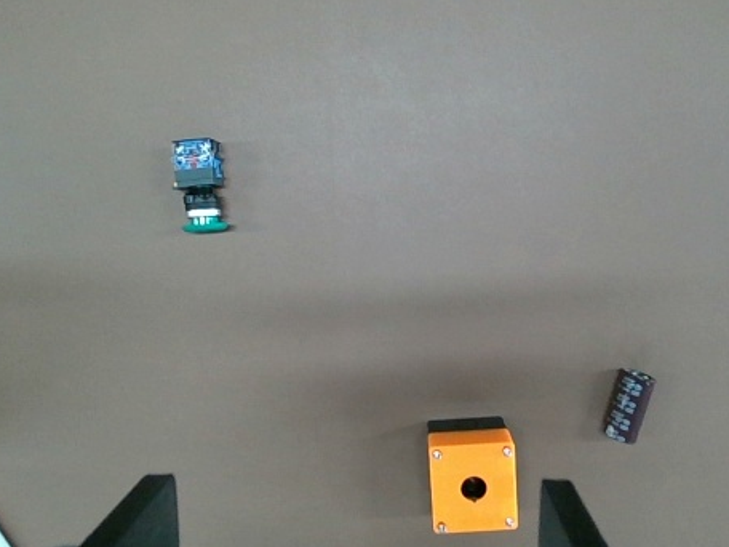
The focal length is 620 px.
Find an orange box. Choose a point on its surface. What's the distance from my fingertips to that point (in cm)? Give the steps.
Where the fingertips would meet: pixel (364, 494), depth ~ 16.4 cm
Orange box: pixel (470, 451), depth ~ 52.1 cm
Ahead = object depth - fingertip depth = 52.1 - 16.4 = 35.7 cm
Right of the fingertips ~ 6.6 cm
Down from the fingertips ~ 9.4 cm
Total distance = sqrt(ahead**2 + right**2 + down**2) = sqrt(35.7**2 + 6.6**2 + 9.4**2) = 37.5 cm
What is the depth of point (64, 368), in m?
0.575
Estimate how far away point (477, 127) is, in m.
0.545
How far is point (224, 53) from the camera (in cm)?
53.8
